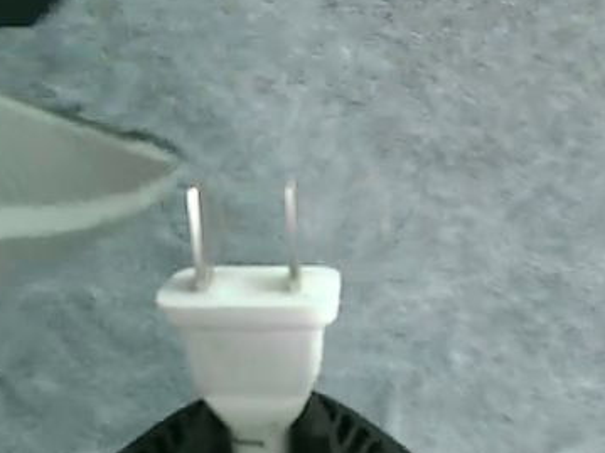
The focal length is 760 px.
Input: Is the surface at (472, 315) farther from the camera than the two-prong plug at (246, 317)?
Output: Yes.
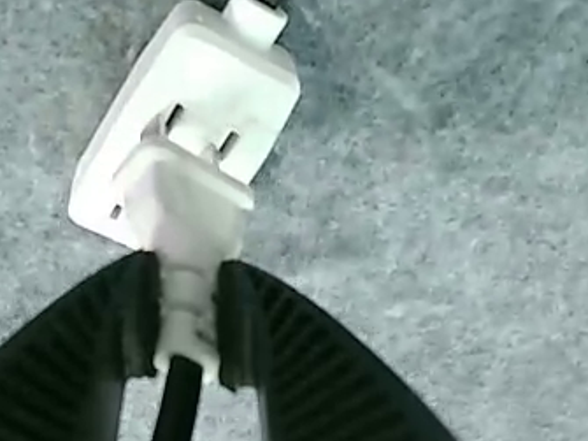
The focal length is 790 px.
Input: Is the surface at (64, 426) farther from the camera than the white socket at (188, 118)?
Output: No.
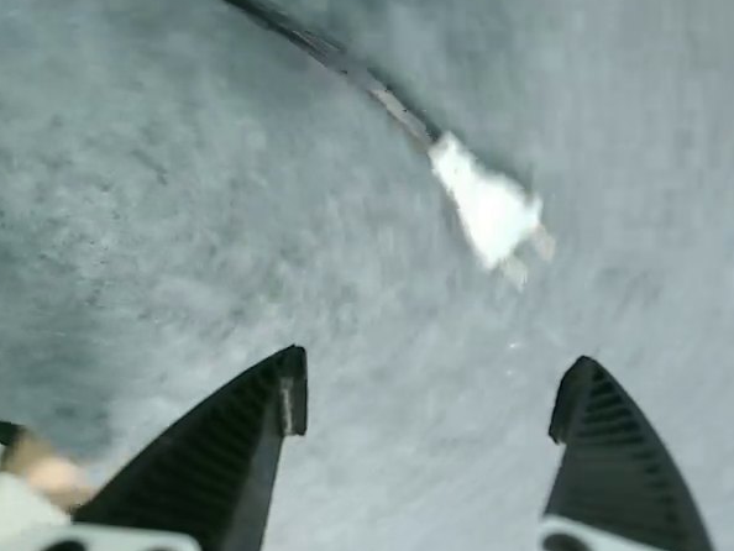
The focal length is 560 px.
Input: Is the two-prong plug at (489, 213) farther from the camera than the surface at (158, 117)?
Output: Yes.
